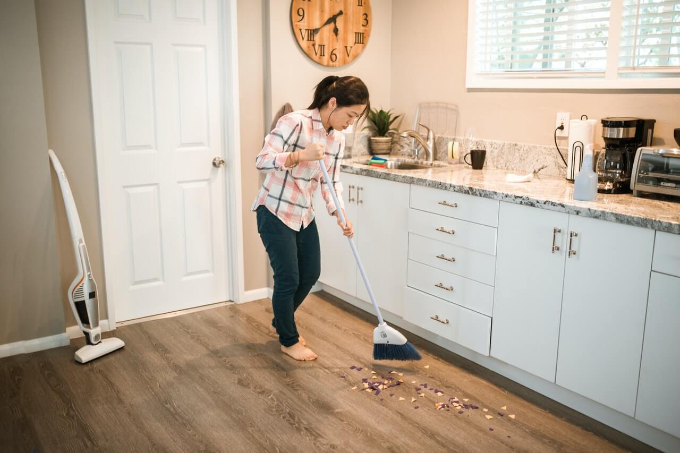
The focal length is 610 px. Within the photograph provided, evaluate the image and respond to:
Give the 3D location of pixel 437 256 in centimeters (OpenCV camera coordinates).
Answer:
(49, 15, 304)

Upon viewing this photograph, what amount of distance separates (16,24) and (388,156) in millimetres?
2243

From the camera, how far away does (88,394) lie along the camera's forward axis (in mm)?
2676

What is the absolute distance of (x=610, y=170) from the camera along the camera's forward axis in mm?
2678

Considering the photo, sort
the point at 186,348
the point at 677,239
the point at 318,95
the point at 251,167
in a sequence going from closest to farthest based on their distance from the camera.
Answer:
the point at 677,239 < the point at 318,95 < the point at 186,348 < the point at 251,167

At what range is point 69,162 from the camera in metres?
3.16

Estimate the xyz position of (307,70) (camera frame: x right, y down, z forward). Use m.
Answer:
(-0.20, -0.97, 3.79)

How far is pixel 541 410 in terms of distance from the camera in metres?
2.55

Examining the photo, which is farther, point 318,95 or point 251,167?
point 251,167

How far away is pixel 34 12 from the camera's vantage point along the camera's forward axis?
286 cm

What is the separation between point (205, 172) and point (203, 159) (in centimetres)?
8

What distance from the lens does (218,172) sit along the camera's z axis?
12.1 feet

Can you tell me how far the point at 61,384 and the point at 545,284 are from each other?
86.2 inches

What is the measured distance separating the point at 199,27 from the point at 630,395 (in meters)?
2.85

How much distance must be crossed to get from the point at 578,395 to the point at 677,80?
1.40m

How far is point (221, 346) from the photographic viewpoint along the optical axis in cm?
318

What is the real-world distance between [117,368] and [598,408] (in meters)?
2.17

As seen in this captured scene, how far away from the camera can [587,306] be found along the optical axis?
2.37m

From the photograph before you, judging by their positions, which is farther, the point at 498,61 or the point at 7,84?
the point at 498,61

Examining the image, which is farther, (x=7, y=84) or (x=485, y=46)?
(x=485, y=46)

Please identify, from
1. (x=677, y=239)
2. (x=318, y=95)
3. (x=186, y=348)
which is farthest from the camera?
(x=186, y=348)

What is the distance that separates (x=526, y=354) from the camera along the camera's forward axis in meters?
2.65

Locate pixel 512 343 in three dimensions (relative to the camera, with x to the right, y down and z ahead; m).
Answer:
(0.77, 0.52, 2.71)
